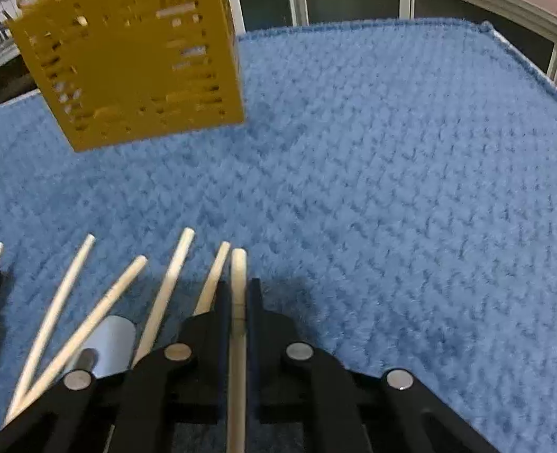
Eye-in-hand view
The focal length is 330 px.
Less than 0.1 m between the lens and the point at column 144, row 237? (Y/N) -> N
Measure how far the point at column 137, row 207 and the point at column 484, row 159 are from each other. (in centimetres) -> About 23.7 cm
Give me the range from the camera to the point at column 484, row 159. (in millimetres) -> About 193 mm
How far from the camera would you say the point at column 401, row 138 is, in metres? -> About 0.210 m
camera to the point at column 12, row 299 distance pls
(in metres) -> About 0.151 m
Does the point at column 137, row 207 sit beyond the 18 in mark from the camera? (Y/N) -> N
